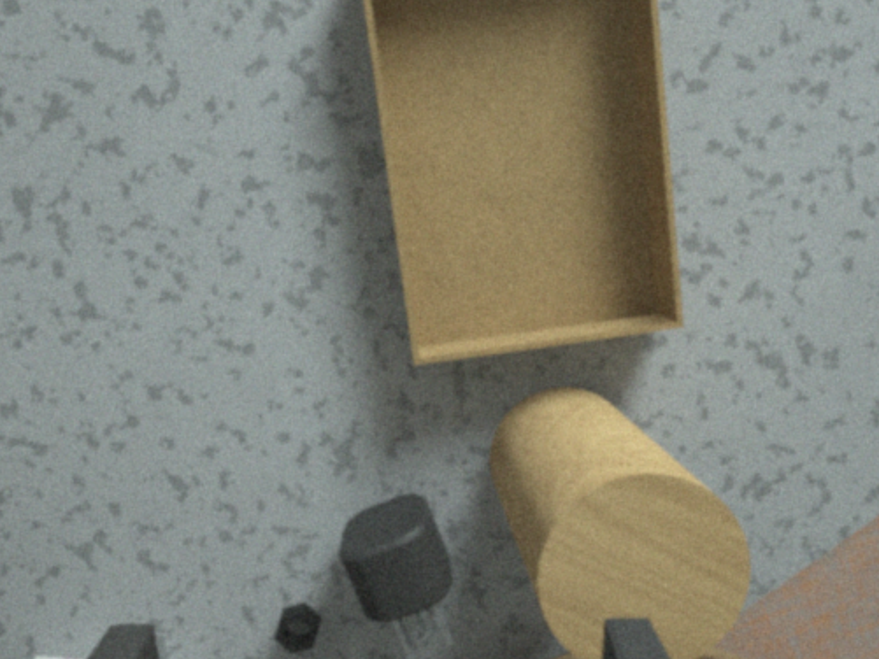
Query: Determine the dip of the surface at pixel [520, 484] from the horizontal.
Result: 90 deg
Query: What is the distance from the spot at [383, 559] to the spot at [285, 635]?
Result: 0.06 m
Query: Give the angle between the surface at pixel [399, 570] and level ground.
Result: 1 deg
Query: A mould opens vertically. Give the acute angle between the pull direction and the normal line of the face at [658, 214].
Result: 90 deg
